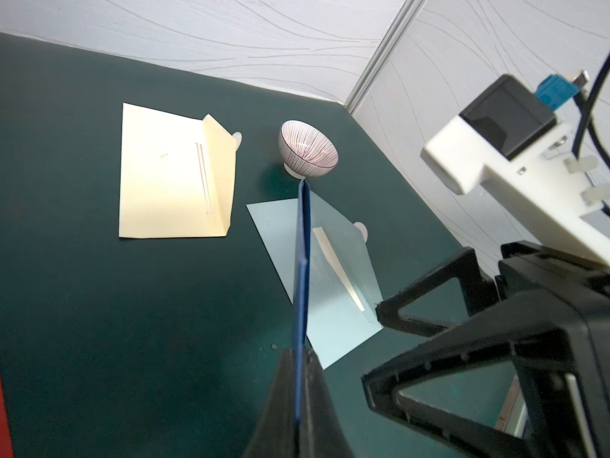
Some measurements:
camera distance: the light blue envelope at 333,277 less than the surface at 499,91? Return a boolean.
false
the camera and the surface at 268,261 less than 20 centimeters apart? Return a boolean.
false
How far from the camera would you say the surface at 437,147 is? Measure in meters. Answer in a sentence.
The distance from the camera to the surface at 437,147 is 0.136 meters.
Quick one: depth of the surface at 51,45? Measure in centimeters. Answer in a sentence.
The estimated depth of the surface at 51,45 from the camera is 29.5 centimeters.
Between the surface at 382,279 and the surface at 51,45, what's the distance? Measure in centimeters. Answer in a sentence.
The distance from the surface at 382,279 to the surface at 51,45 is 50.0 centimeters.
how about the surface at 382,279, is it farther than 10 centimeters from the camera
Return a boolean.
true
